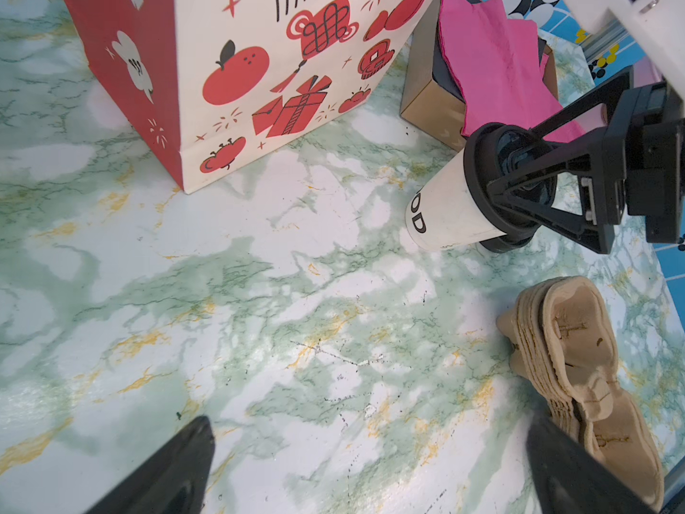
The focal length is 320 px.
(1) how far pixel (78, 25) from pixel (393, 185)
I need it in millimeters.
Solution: They're about 261 mm apart.
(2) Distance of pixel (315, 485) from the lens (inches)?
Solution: It's 9.6 in away.
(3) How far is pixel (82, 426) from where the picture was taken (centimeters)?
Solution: About 20.3 cm from the camera.
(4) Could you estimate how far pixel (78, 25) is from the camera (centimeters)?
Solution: Close to 21.1 cm.
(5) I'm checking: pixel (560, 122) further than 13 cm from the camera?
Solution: yes
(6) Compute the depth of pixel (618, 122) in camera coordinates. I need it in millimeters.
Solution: Looks like 150 mm.
